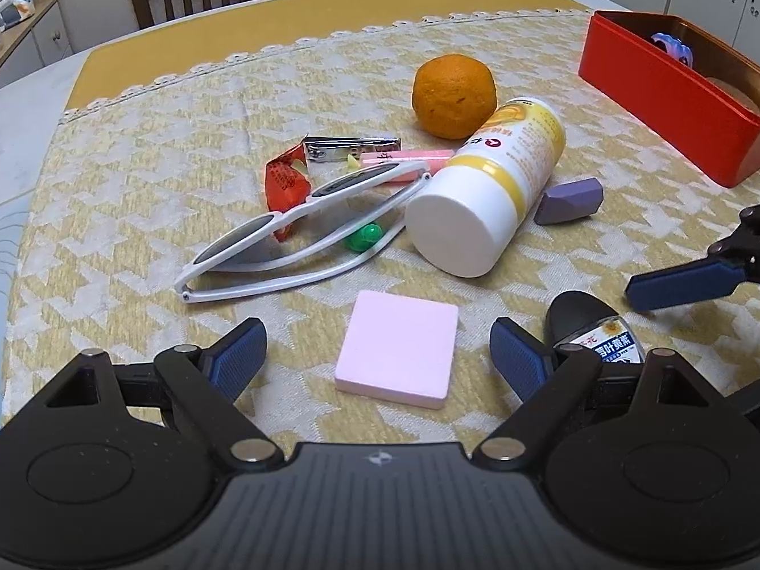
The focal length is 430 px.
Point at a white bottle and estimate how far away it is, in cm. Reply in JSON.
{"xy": [489, 185], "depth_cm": 17.1}
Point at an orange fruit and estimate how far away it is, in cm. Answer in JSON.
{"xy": [453, 96], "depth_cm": 23.7}
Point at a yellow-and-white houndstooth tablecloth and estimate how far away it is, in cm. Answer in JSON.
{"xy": [166, 161], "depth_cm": 25.5}
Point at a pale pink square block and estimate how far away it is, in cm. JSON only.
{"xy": [397, 356], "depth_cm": 15.3}
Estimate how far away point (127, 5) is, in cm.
90.1
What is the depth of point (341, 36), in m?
0.395
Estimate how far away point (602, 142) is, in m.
0.274
